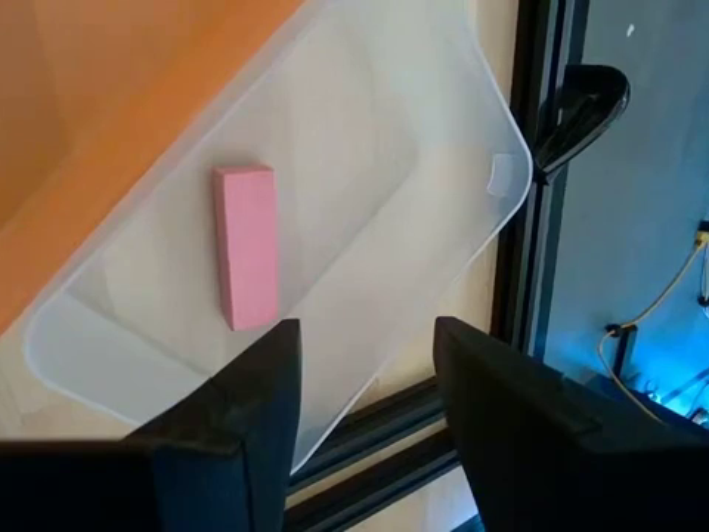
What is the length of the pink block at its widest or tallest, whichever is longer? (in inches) 3.0
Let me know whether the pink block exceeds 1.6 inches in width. No
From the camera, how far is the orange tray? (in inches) 6.7
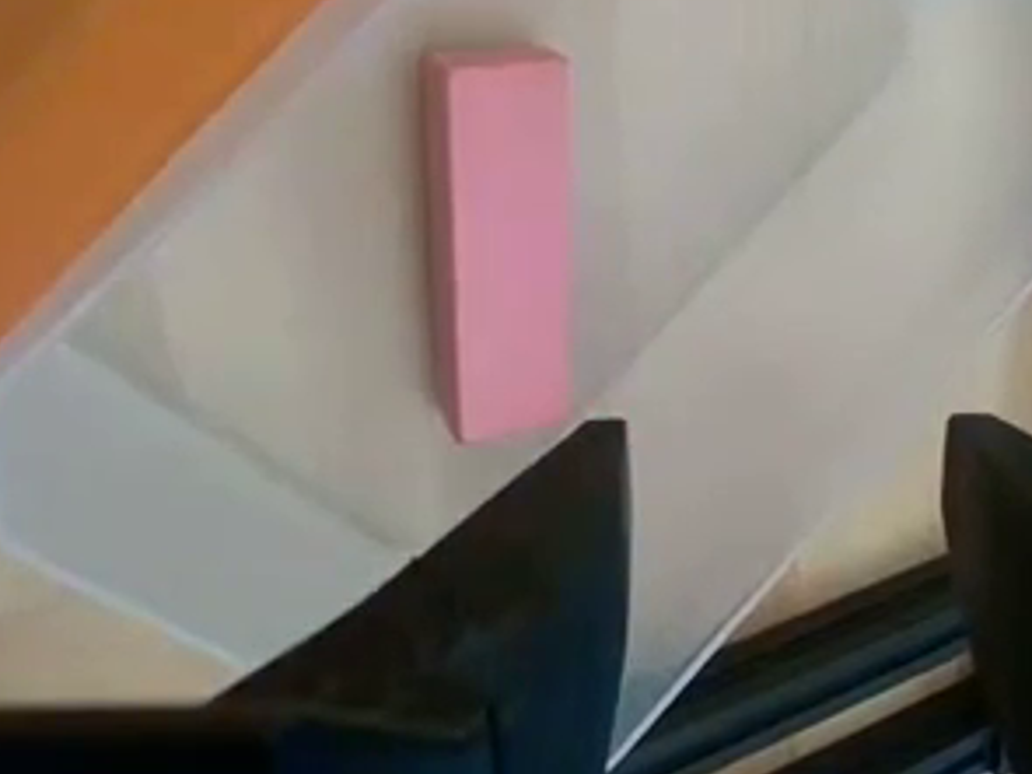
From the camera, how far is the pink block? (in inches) 8.1
